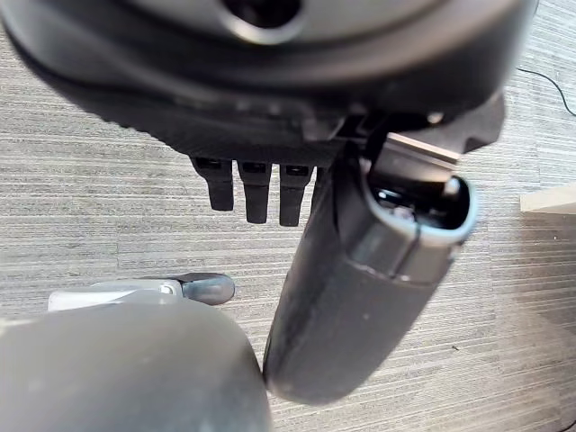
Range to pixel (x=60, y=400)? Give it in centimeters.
8.1
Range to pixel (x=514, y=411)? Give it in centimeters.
79.8
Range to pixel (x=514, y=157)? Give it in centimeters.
90.6
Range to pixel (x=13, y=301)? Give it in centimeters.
52.0
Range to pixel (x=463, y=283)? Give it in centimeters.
80.1
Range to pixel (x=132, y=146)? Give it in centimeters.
61.5
